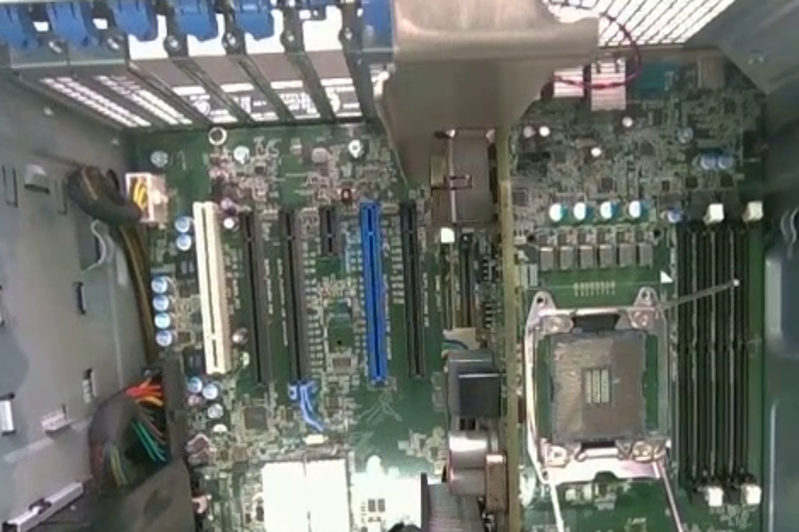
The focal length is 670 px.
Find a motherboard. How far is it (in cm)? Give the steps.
Location: (319, 306)
Edges: (186, 388), (759, 333)
Span in the image = √((759 − 186)² + (388 − 333)²) = 576 px
True span ≈ 30.4 cm
Distance from the camera = focal length × true span / span in the image = 670 × 30.4 / 576 = 35.4 cm
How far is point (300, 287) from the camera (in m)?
0.347
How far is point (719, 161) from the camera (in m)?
0.342
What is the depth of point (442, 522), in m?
0.130
